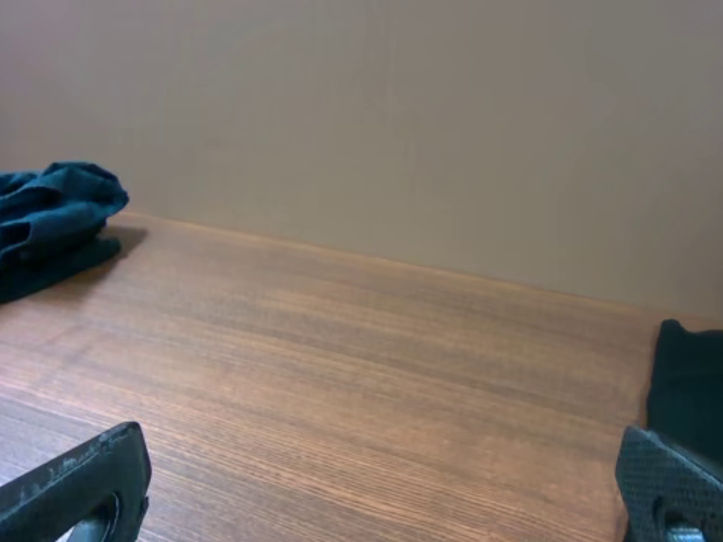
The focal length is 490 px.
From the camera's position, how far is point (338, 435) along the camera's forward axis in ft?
1.19

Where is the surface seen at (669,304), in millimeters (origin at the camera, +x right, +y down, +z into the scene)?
(370, 41, 559)

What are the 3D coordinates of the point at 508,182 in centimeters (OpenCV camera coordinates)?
(17.3, -10.4, 56.4)

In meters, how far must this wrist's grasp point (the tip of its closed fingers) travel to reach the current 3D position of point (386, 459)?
0.27

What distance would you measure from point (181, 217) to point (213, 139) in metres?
0.14

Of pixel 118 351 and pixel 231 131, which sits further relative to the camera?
pixel 231 131

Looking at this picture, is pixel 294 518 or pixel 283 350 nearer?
pixel 294 518

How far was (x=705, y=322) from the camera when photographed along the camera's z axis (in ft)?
1.76

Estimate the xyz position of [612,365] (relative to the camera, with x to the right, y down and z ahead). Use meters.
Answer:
(0.244, 0.091, 0.457)

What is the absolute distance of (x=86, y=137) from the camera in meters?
0.75

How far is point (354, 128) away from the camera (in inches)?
23.65

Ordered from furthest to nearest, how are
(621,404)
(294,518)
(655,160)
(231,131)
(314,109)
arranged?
1. (231,131)
2. (314,109)
3. (655,160)
4. (621,404)
5. (294,518)

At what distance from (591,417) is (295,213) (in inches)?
17.81

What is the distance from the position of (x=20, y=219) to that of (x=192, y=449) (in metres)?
0.35

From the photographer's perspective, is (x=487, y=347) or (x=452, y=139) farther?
(x=452, y=139)

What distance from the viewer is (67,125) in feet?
2.47

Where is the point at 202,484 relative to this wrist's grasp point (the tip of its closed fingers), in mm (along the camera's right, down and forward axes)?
(-108, 103, 226)

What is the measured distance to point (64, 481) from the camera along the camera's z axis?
73mm

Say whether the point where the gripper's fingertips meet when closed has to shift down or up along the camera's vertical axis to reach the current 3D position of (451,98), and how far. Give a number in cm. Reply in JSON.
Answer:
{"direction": "up", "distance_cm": 22.9}

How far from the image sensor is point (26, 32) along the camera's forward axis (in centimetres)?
70.6

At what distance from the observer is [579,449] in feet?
1.17

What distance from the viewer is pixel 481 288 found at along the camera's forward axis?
594 millimetres

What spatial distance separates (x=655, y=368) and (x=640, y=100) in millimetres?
271

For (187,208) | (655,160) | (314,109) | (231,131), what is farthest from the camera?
(187,208)

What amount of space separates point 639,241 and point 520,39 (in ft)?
0.86

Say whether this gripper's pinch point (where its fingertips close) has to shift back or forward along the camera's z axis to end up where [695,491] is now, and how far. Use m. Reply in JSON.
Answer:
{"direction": "back", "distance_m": 0.025}

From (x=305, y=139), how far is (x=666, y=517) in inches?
23.72
